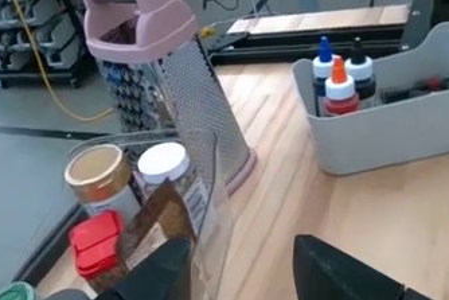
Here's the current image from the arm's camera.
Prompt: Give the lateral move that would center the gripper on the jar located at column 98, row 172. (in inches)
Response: About 4.3 inches to the left.

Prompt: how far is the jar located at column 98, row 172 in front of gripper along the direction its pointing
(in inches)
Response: Around 11.0 inches forward.

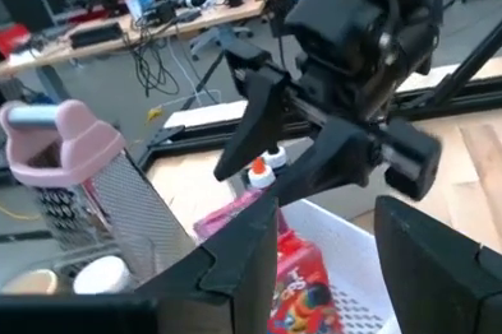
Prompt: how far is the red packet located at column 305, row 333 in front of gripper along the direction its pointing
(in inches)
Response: Around 6.8 inches forward.

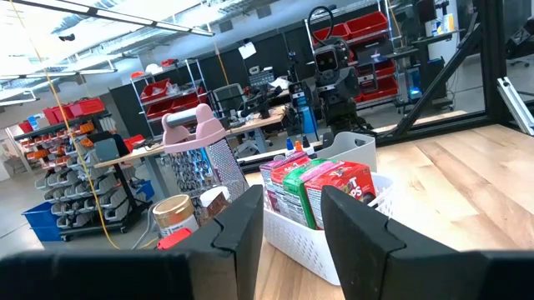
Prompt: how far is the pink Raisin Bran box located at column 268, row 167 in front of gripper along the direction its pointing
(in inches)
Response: Around 11.5 inches forward.

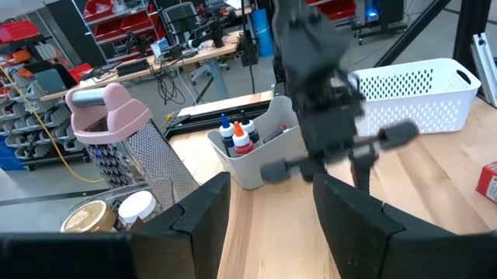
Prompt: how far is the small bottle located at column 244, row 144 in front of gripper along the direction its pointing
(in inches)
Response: Around 11.6 inches forward.

